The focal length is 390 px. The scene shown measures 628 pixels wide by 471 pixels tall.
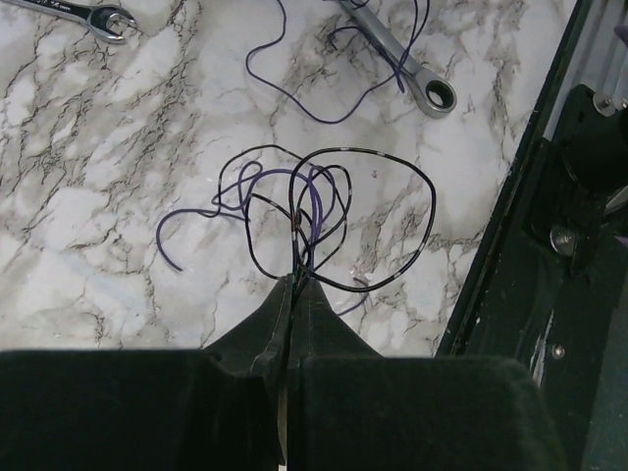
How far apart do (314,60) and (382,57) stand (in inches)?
2.59

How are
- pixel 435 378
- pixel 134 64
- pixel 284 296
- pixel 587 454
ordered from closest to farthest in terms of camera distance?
1. pixel 435 378
2. pixel 284 296
3. pixel 134 64
4. pixel 587 454

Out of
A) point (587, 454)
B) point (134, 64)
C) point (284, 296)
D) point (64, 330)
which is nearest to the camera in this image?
point (284, 296)

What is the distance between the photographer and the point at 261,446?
0.063 metres

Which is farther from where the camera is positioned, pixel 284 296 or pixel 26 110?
pixel 26 110

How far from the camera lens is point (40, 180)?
23.5cm

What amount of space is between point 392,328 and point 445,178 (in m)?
0.139

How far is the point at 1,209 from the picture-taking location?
0.225 m

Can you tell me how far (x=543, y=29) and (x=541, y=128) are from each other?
0.434 feet

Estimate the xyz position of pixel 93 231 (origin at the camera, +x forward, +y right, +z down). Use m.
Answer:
(0.237, -0.139, -0.006)

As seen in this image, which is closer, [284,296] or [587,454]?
[284,296]

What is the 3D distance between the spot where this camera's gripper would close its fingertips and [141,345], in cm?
13.4

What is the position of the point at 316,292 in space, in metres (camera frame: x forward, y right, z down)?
(0.123, 0.000, 0.017)

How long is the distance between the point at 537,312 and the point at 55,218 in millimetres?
360

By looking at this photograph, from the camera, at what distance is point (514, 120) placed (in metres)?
0.372

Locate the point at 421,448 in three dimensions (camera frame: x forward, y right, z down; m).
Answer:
(0.029, 0.008, 0.016)

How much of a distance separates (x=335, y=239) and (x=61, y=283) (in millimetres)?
176

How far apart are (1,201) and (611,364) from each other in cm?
46.8

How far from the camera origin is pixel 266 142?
287 mm

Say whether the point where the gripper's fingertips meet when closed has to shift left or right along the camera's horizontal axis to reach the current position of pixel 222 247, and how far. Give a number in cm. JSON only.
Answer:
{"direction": "left", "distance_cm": 5.7}

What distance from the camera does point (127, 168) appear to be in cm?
25.2

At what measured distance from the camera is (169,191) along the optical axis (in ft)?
0.842

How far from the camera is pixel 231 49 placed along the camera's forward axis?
0.299m

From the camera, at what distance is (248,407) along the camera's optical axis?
0.050 meters

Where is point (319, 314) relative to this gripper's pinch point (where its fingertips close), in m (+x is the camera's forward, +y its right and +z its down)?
(-0.046, 0.007, 0.001)

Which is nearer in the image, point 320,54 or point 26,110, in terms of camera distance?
point 26,110

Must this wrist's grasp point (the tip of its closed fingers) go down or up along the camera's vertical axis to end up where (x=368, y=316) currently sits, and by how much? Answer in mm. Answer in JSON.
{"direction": "down", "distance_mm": 36}
